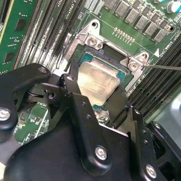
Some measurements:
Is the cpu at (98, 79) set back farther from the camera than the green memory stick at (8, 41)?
Yes
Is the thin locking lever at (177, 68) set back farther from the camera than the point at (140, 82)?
No
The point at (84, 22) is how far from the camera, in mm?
About 128 millimeters
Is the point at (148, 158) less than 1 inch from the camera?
No
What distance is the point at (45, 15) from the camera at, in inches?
About 4.8 inches
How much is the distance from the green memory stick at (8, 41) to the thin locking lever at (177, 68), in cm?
About 12.7 centimeters
